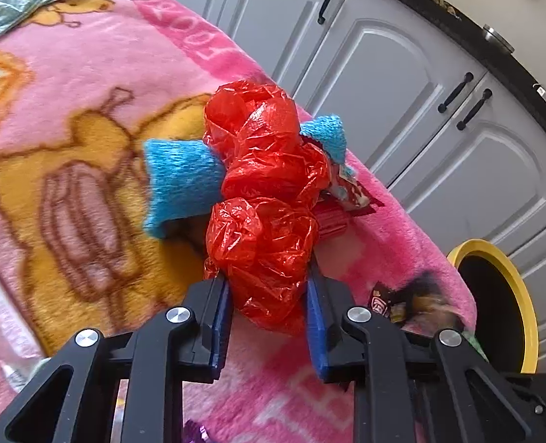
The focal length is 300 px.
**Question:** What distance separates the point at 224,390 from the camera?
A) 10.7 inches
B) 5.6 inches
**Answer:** B

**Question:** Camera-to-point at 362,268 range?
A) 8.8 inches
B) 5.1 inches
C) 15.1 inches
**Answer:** A

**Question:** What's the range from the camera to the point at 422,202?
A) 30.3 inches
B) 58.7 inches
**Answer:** A

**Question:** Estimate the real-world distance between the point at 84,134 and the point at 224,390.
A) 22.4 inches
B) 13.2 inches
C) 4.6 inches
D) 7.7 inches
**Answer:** D

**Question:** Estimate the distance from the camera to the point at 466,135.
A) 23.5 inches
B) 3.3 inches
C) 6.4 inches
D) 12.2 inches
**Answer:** A

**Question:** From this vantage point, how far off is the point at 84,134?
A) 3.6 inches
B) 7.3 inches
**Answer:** B

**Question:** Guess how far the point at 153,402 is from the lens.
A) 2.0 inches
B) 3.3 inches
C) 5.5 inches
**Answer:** A

